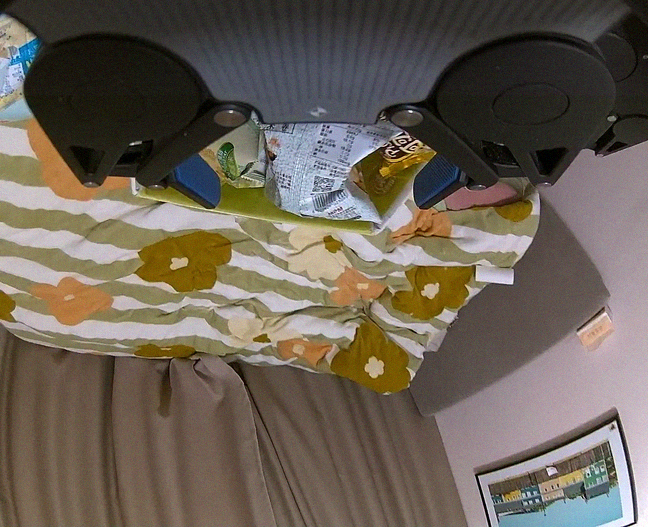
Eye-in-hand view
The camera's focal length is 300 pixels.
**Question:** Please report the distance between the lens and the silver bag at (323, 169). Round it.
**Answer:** 18 cm

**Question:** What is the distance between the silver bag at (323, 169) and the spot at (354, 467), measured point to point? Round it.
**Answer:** 133 cm

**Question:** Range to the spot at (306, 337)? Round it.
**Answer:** 103 cm

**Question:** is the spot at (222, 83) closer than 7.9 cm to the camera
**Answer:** yes

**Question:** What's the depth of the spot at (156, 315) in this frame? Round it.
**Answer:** 83 cm

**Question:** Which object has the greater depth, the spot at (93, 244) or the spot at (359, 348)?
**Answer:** the spot at (359, 348)

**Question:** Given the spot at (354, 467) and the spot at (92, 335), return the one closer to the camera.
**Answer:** the spot at (92, 335)

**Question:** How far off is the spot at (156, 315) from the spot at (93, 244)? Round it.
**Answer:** 34 cm

